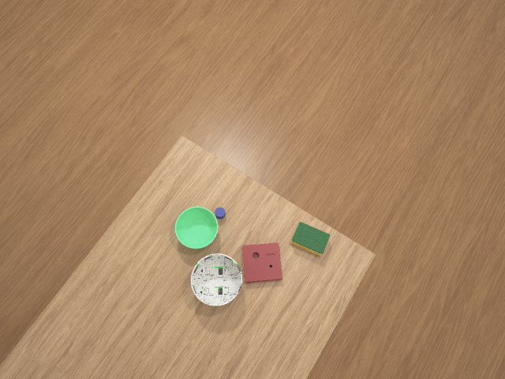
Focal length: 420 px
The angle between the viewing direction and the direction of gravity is 19°.
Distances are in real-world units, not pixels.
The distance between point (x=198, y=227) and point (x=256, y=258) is 18.5 cm.
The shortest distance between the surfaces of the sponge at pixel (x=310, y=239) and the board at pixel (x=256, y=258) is 3.5 cm.
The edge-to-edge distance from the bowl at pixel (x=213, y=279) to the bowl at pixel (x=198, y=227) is 3.0 cm.
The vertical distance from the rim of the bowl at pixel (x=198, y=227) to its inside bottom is 4.4 cm.
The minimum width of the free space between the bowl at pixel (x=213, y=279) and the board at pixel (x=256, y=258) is 1.6 cm.
